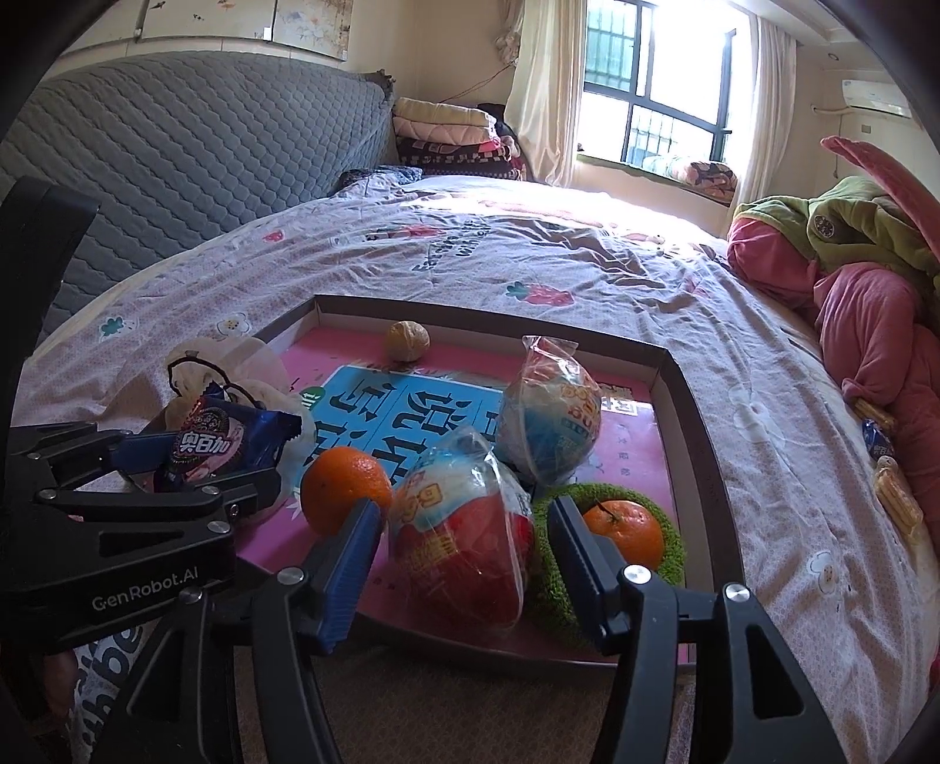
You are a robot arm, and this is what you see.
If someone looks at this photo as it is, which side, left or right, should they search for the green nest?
Right
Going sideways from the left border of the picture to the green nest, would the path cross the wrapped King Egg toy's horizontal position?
Yes
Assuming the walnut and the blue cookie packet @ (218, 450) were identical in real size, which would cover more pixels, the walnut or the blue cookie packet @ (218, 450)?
The blue cookie packet
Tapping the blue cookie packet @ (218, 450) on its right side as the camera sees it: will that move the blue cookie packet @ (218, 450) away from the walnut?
Yes
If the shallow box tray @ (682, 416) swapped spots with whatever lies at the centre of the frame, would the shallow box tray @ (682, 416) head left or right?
Left
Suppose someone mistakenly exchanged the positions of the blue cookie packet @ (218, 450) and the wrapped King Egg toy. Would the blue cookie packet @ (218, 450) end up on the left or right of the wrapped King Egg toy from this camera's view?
Right
